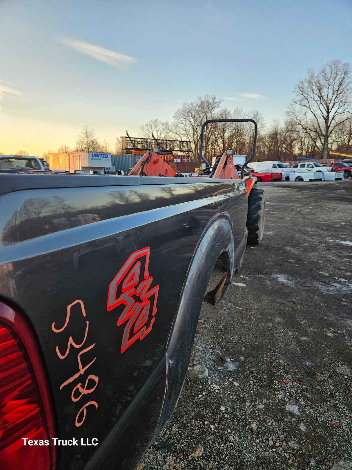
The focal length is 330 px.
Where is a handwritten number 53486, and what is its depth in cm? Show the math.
Position in the image: (81, 367)
Edge pixels: (71, 303), (82, 424)
Apparent span = sqrt((82 - 71)^2 + (424 - 303)^2) = 121 px
True span ≈ 22.7 cm
Depth = focal length * true span / apparent span = 330 * 22.7 / 121 = 61.9 cm
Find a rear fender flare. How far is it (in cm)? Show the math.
Position in the image: (192, 307)
Edge pixels: (154, 436), (223, 213)
Apparent span = sqrt((223 - 154)^2 + (436 - 213)^2) = 233 px
True span ≈ 76.7 cm
Depth = focal length * true span / apparent span = 330 * 76.7 / 233 = 108.6 cm
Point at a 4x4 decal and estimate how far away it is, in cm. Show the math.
Position in the image: (128, 294)
Edge pixels: (128, 347), (138, 250)
Apparent span = sqrt((138 - 128)^2 + (347 - 250)^2) = 98 px
True span ≈ 22.1 cm
Depth = focal length * true span / apparent span = 330 * 22.1 / 98 = 74.4 cm
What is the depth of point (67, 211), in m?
0.623
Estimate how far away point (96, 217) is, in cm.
67.5
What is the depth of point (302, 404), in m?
1.405
